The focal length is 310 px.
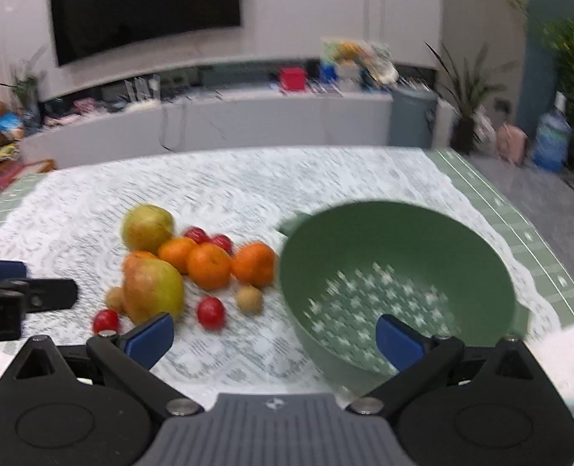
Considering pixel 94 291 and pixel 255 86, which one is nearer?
pixel 94 291

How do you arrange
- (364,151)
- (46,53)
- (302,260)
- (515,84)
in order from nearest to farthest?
(302,260) → (364,151) → (46,53) → (515,84)

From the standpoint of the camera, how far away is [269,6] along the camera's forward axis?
4.653 feet

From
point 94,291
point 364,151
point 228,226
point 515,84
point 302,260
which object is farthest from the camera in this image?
point 515,84

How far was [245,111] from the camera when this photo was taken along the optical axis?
1553mm

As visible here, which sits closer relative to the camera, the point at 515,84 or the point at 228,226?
the point at 228,226

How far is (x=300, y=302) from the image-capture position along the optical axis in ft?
0.91

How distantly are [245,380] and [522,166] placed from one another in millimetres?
2253

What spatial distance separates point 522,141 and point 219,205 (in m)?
2.06

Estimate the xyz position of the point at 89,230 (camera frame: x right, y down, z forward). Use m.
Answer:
(-0.305, -0.005, 0.418)

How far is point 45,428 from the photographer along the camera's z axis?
1.45 inches

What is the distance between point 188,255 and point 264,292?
0.298ft

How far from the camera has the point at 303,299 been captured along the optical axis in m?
0.28

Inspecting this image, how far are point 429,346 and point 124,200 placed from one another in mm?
521

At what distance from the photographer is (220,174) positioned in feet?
1.79

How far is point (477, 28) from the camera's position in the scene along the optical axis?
142.9cm

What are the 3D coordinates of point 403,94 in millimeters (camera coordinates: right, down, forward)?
(568, -675, 1353)

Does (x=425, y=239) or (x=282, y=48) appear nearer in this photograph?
(x=425, y=239)

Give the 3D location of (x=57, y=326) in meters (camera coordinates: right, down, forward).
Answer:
(-0.256, 0.103, 0.271)

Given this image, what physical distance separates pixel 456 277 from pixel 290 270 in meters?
0.17

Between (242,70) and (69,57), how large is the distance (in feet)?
3.69

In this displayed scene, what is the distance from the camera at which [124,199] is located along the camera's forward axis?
49.0cm

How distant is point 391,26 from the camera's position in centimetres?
149.6
